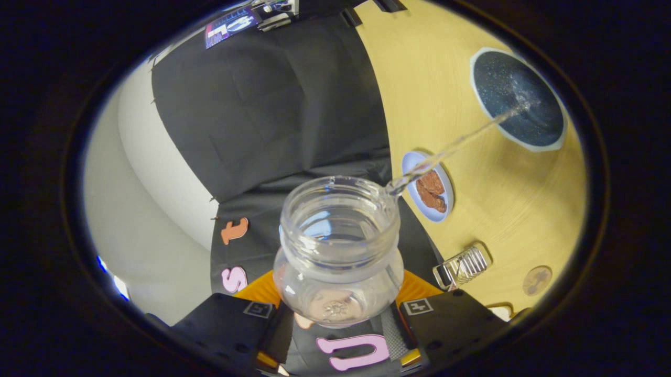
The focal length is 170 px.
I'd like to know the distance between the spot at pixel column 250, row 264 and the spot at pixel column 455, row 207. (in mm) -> 1018mm
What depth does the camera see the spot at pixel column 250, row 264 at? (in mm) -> 822mm
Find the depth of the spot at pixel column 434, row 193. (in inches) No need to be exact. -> 14in
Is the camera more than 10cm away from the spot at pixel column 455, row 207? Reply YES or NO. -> YES
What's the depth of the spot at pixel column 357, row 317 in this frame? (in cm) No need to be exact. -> 7cm
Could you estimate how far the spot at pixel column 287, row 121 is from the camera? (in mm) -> 701mm
